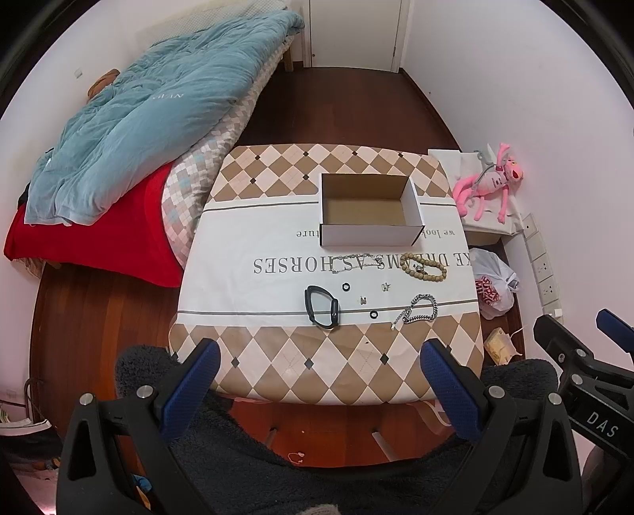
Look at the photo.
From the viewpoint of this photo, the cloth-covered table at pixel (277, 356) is 37 cm away.
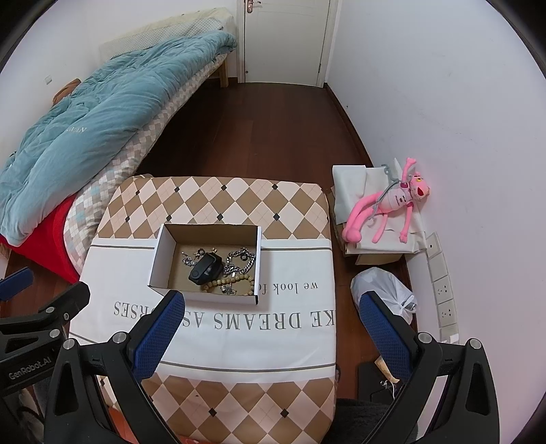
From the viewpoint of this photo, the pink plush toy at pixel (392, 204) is 74 cm away.
